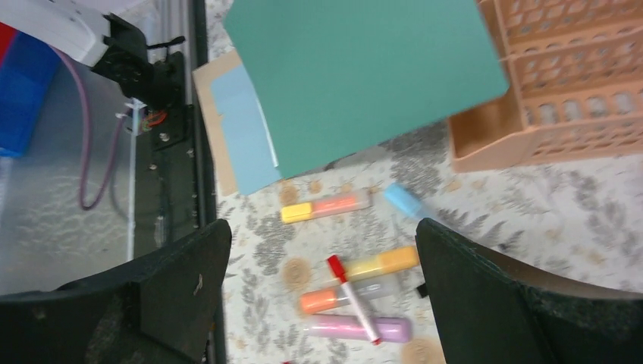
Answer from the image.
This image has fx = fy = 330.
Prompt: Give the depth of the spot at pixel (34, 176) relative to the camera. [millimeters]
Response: Somewhere near 654 millimeters.

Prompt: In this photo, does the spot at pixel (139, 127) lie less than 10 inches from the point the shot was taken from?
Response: No

